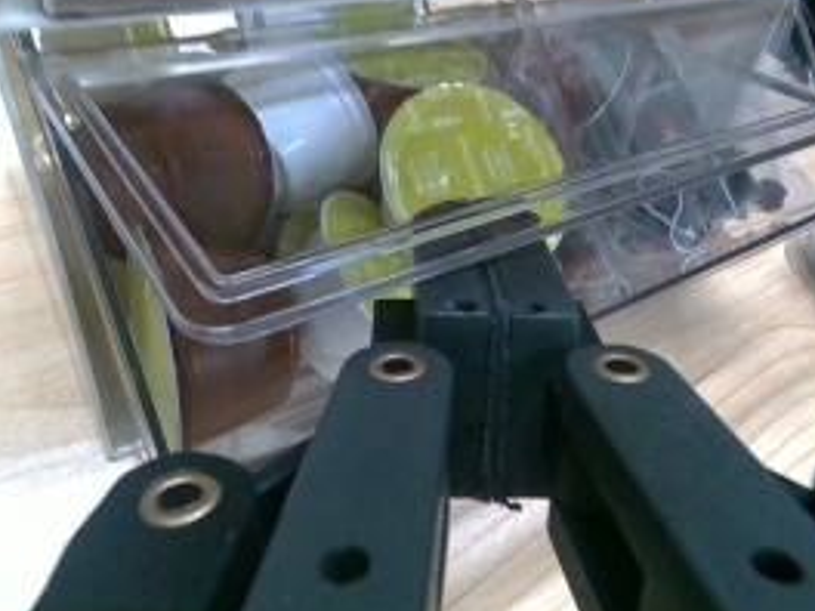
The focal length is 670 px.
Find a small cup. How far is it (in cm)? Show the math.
Pixel: (304, 100)
Endpoints: (269, 141), (366, 102)
Span in the image = √((366 − 269)² + (141 − 102)²) = 105 px
True span ≈ 2.8 cm
Distance from the camera = focal length × true span ÷ span in the image = 670 × 2.8 ÷ 105 = 17.9 cm
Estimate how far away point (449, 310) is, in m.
0.09
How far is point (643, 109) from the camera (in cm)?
25.6
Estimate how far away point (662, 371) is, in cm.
7.8
